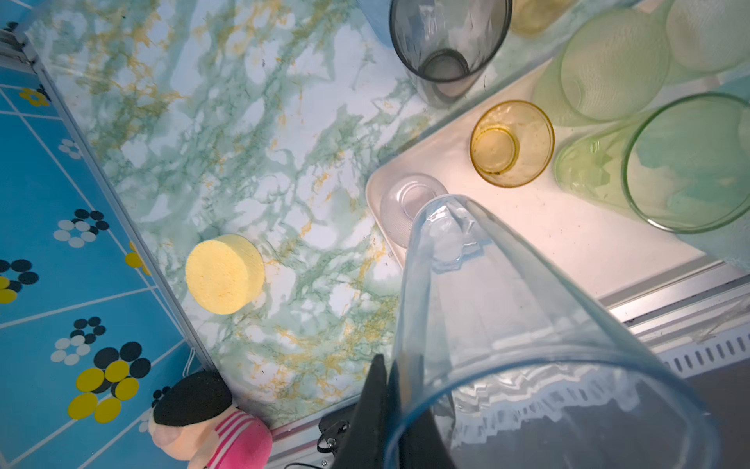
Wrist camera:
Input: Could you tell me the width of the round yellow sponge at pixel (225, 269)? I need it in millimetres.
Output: Width-wise, the round yellow sponge at pixel (225, 269) comes in at 109 mm.
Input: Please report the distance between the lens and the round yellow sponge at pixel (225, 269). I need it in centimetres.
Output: In camera coordinates, the round yellow sponge at pixel (225, 269) has a depth of 36.6 cm.
